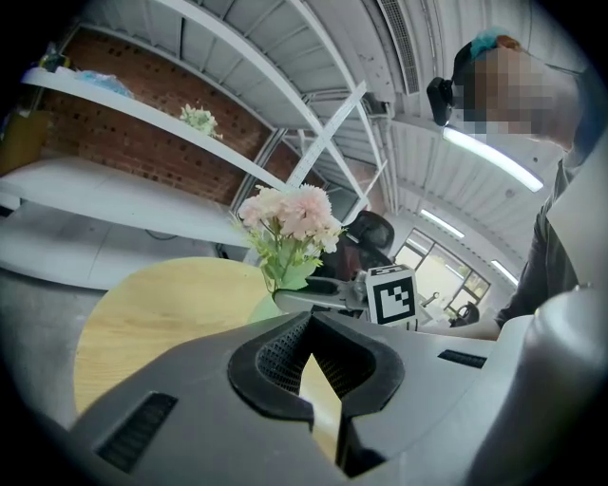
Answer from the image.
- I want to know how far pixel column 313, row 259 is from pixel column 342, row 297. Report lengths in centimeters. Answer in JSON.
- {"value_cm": 6.5}
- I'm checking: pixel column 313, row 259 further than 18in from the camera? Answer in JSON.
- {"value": false}
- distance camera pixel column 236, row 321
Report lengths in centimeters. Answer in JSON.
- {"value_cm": 26.9}
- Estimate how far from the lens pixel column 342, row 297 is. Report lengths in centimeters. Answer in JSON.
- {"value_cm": 18.1}
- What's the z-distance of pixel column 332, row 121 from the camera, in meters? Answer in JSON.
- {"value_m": 0.758}
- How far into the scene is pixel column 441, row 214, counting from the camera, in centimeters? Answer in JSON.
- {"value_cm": 313.2}
